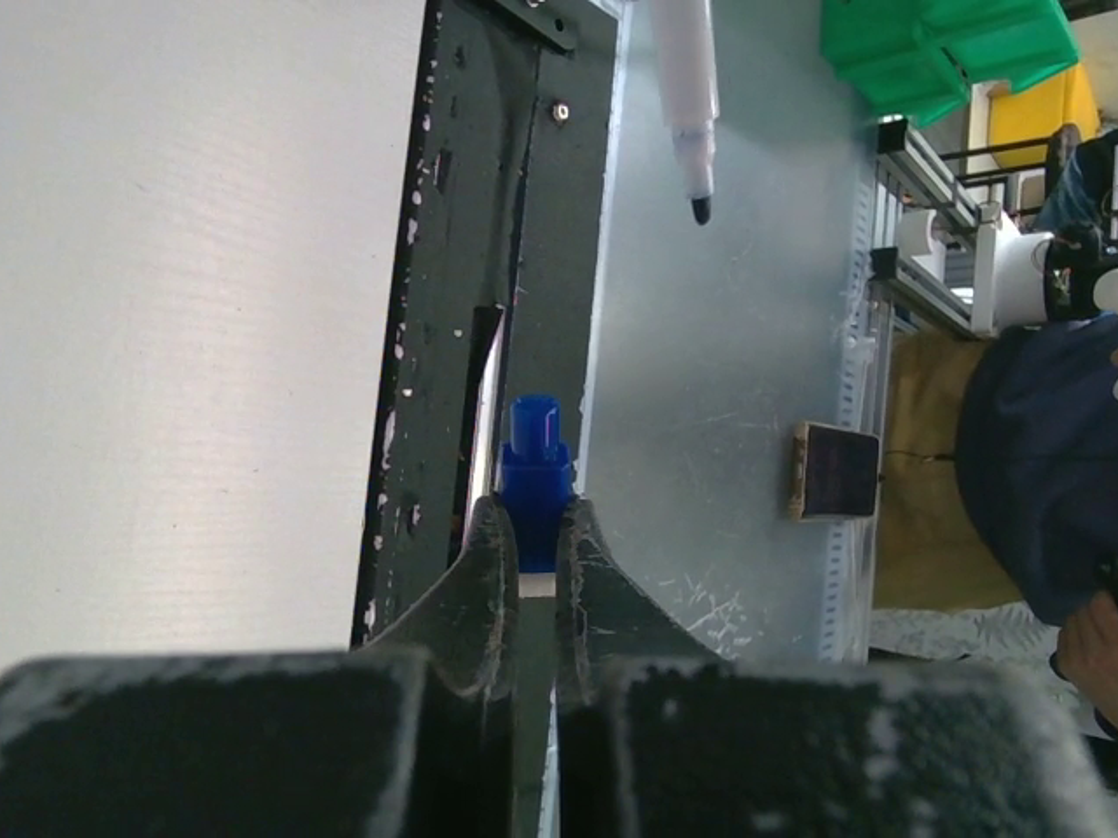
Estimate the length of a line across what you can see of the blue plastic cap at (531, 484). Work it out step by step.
Actual size ≈ 1.3 cm
Edges: (500, 484), (572, 484)
Size in the image = 572 − 500 = 72 px
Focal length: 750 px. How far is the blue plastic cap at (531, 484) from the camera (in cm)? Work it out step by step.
Depth = focal length × actual size ÷ size in the image = 750 × 1.3 ÷ 72 = 13.5 cm
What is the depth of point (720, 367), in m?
0.506
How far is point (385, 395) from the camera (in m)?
0.314
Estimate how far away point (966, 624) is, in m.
0.979
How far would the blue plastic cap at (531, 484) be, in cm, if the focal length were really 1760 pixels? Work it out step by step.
Depth = focal length × actual size ÷ size in the image = 1760 × 1.3 ÷ 72 = 31.8 cm
